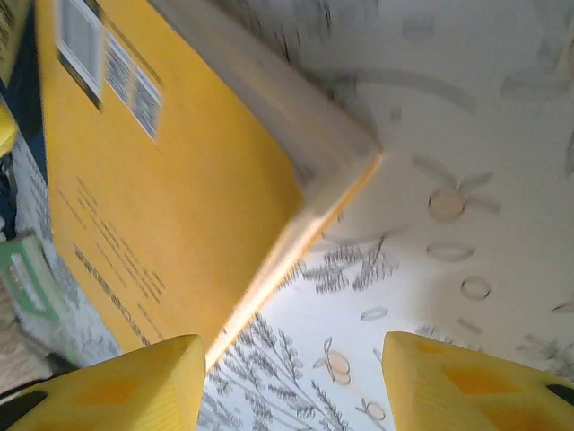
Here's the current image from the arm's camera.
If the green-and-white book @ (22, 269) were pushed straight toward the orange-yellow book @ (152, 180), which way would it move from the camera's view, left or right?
right
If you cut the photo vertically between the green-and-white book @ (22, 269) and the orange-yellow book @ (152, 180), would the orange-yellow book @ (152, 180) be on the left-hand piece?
no
